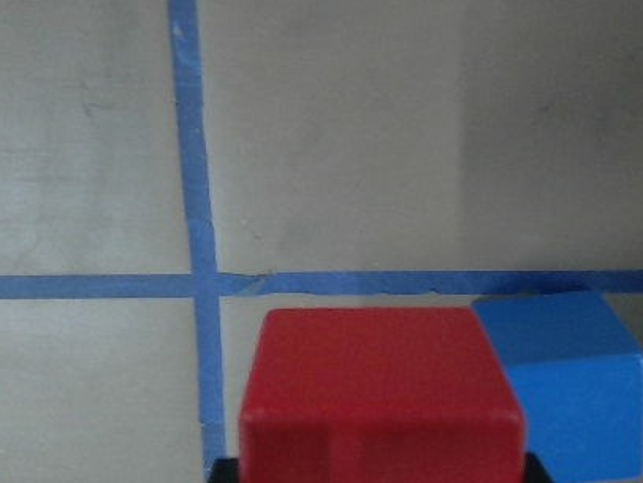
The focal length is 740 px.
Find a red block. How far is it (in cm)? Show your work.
Pixel: (384, 418)
Edge pixels: (241, 459), (523, 459)
Span in pixels = 523 - 241 = 282 px
True span: about 5.0 cm
Depth = focal length * true span / span in pixels = 740 * 5.0 / 282 = 13.1 cm
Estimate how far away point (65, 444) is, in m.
0.308
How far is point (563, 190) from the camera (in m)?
0.266
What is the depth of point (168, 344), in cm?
29.1
